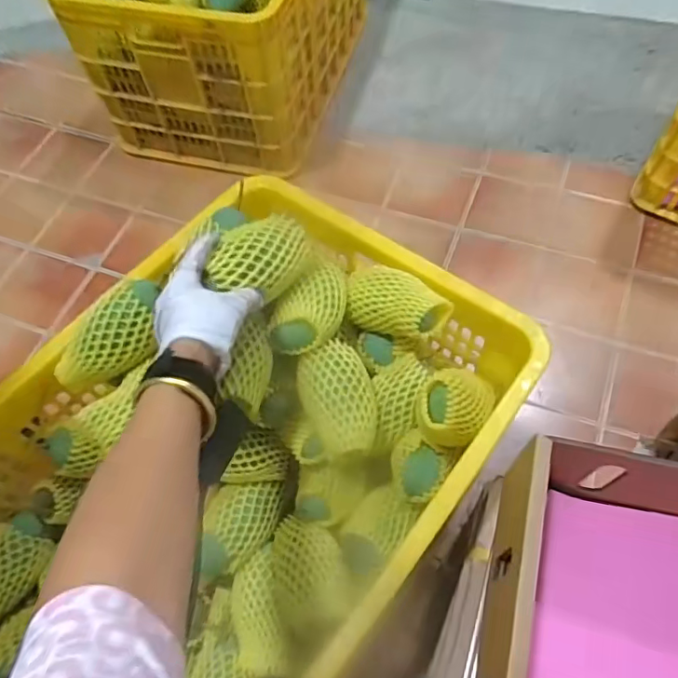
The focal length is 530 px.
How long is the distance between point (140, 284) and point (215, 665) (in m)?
0.381

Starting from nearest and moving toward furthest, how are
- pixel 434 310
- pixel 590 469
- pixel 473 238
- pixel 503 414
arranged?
pixel 590 469 < pixel 503 414 < pixel 434 310 < pixel 473 238

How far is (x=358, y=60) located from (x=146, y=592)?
1223mm

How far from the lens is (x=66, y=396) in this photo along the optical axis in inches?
22.66

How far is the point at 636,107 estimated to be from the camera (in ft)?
3.604

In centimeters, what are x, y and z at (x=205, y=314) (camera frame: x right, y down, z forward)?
(-10.6, -1.7, 42.4)

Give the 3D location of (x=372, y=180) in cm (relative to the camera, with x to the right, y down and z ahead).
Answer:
(6.8, -30.1, 105.5)

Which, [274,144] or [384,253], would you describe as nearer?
[384,253]

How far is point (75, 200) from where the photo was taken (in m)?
1.094

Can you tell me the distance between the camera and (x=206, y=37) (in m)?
0.881

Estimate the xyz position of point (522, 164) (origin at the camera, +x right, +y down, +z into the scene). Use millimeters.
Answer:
(359, -332, 1055)

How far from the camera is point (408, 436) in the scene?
538 millimetres

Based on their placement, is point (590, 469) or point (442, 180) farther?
point (442, 180)

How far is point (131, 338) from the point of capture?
51.0 cm

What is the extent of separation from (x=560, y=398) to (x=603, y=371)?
93 mm

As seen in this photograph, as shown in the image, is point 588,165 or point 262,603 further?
point 588,165

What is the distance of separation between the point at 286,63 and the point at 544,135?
527 millimetres

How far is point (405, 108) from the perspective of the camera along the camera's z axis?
1143mm

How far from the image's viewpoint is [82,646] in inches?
7.98

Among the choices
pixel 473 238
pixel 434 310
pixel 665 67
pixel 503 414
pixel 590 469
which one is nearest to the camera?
pixel 590 469

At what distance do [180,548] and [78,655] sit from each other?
3.15 inches

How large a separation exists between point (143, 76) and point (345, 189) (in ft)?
1.297

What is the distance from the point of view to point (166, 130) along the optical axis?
41.69 inches
